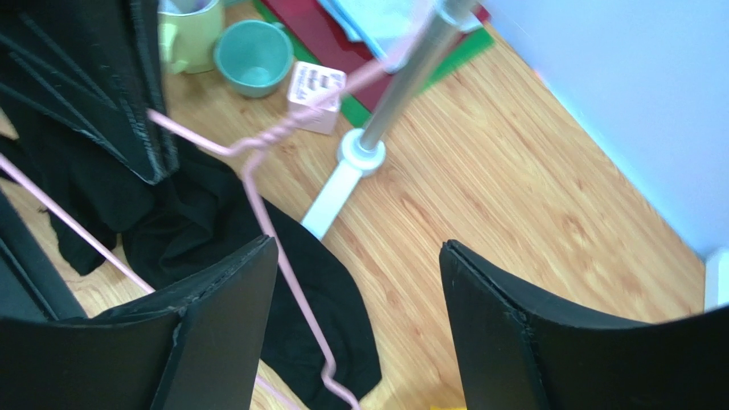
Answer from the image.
Prompt: Please report the offset of the green cup from the fingertips as a signed x, y, z triple in cm along the camera axes x right, y down, z forward.
Response: [-13.5, -21.6, 32.2]

